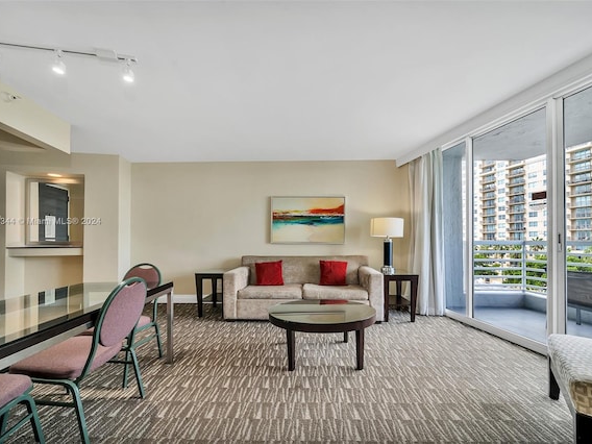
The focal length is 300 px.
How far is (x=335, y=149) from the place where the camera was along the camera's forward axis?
444 cm

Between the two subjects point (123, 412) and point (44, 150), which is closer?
point (123, 412)

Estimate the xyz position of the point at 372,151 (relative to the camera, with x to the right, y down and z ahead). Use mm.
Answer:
(1169, -1073, 4530)

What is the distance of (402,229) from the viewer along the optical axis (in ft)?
14.4

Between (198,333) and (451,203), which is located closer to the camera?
(198,333)

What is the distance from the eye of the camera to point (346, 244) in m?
4.93

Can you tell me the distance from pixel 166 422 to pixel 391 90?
9.78 ft

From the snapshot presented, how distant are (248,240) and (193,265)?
102 cm

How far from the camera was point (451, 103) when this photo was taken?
2912 mm

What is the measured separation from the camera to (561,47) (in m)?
2.05

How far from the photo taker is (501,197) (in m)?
3.60

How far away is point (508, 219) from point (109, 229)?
5.54m

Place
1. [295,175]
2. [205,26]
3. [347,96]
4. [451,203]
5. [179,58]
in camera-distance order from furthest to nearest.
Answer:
1. [295,175]
2. [451,203]
3. [347,96]
4. [179,58]
5. [205,26]

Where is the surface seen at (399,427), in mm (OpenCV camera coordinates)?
(601, 1190, 1718)

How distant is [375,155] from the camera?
187 inches

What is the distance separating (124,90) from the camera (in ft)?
8.75

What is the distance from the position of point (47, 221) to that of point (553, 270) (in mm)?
6621

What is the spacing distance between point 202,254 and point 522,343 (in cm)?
441

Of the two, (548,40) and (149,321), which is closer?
(548,40)

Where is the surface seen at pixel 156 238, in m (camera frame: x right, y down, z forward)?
(-2.34, 0.27, 5.07)

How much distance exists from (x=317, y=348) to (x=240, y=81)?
2.55 metres

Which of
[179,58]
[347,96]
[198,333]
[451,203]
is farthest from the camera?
[451,203]

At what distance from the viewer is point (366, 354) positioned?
2.80 metres
